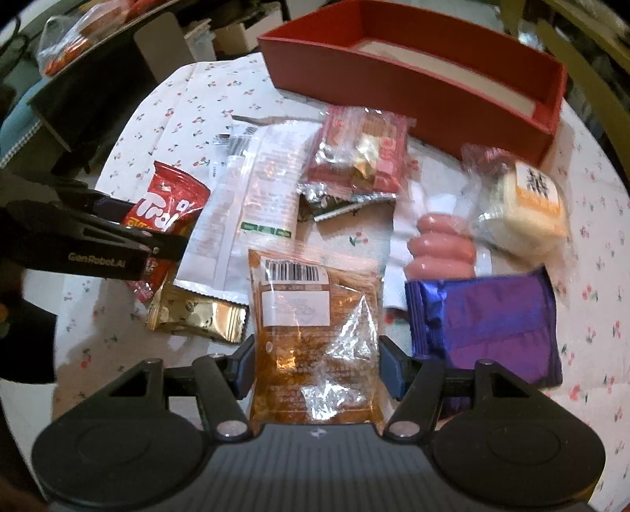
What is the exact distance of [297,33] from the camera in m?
0.25

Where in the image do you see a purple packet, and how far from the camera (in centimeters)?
(488, 315), 14.1 centimeters

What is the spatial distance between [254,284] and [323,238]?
0.07 m

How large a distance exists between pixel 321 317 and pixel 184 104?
337mm

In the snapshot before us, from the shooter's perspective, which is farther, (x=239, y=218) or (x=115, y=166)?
(x=115, y=166)

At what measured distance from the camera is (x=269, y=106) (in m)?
0.27

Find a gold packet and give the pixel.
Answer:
(197,315)

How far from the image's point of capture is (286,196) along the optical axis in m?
0.18

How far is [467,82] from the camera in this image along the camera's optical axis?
250mm

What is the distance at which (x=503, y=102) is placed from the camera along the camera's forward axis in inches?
9.08

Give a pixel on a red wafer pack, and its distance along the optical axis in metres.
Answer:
(358,153), 0.170 metres

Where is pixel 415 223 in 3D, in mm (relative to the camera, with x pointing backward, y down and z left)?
(-181, -33, -63)

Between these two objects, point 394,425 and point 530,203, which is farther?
point 530,203

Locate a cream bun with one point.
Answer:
[523,205]

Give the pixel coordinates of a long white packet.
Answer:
(252, 196)

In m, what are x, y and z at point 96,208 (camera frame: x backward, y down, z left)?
(-0.189, -0.055, 0.183)

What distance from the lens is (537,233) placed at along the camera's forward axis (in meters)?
0.14

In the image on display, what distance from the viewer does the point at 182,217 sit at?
0.19 m

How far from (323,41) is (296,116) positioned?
0.14 meters

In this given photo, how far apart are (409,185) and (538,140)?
10.0 cm

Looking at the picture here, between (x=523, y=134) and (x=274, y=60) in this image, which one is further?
(x=274, y=60)

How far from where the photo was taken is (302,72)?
0.776ft

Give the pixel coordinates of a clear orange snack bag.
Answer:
[315,331]
